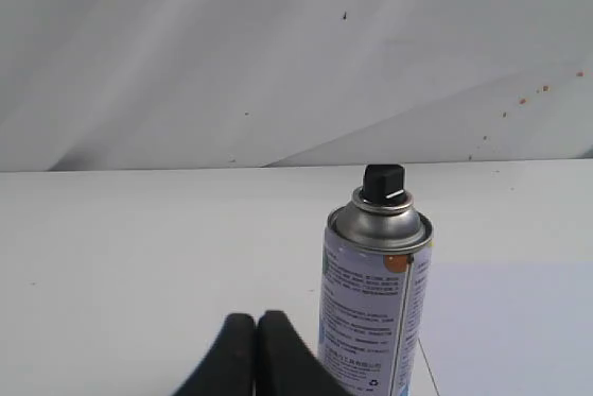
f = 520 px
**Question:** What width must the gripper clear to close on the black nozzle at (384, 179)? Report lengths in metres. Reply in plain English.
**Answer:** Maybe 0.020 meters.

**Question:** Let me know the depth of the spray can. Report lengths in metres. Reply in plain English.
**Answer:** 0.270 meters, roughly.

